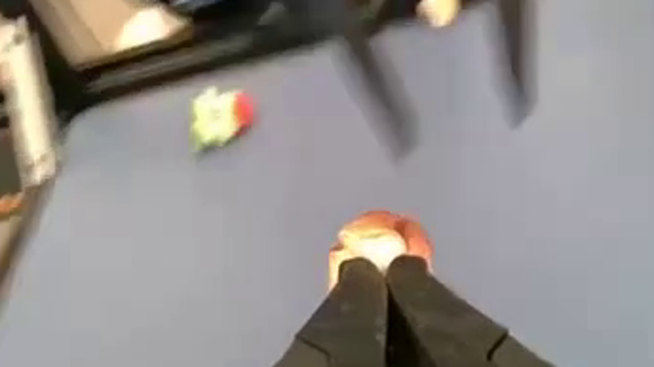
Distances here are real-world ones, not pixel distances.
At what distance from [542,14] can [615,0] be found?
0.185 ft

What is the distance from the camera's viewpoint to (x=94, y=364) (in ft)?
1.28

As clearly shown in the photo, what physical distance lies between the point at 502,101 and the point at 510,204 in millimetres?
103

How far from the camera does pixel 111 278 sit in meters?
0.44

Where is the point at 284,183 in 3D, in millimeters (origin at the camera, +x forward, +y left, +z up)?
(464, 32, 0)

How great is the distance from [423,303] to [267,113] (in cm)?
46.2

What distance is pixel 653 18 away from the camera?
47.8 cm

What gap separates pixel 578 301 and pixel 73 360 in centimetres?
31.3

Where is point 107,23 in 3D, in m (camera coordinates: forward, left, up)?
(0.636, 0.228, 0.165)

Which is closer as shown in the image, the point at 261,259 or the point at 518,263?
the point at 518,263

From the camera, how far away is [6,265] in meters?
0.49

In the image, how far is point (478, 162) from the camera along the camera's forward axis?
1.389 ft

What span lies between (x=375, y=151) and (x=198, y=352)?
0.19m

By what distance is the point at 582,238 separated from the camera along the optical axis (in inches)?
14.12

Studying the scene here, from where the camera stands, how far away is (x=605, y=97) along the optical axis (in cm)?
43.3

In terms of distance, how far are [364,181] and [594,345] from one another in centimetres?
18.9

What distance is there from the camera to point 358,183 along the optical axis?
44.2cm

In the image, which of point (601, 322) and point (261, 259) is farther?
point (261, 259)

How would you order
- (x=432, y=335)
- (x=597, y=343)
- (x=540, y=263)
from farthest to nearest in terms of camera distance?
(x=540, y=263), (x=597, y=343), (x=432, y=335)

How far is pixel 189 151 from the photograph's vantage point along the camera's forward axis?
526mm

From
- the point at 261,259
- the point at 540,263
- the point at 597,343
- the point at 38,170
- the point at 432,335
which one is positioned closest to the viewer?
the point at 432,335

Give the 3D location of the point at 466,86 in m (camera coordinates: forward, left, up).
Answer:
(0.483, -0.108, 0.075)
